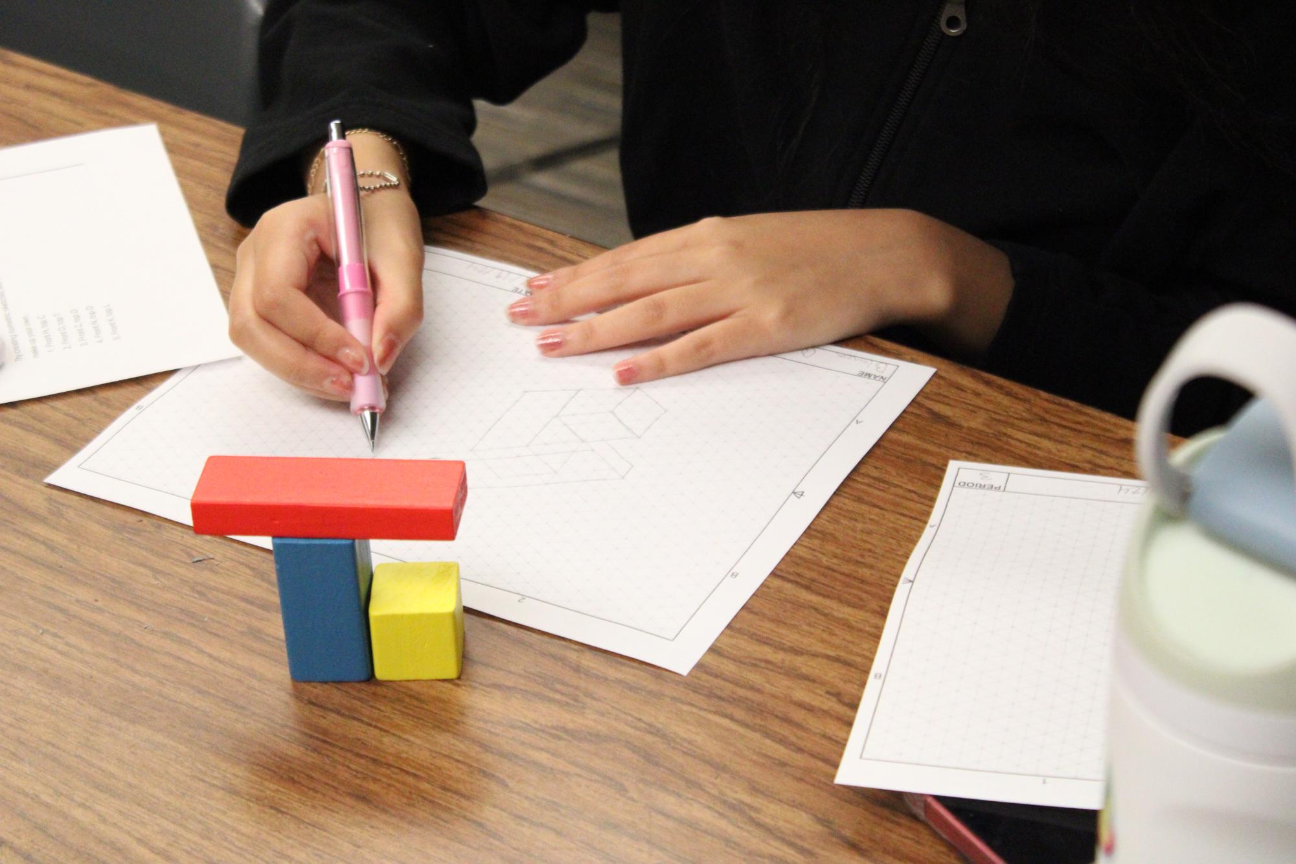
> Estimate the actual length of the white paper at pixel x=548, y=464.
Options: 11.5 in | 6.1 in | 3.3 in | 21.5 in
11.5 in
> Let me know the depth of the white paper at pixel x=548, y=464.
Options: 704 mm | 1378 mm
704 mm
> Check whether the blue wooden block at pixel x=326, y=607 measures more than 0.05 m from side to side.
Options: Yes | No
No
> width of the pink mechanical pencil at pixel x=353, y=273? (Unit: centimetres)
1.3 cm
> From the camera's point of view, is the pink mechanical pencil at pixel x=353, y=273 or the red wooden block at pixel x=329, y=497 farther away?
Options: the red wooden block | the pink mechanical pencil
the pink mechanical pencil
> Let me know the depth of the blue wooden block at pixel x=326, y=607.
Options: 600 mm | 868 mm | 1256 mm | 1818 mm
600 mm
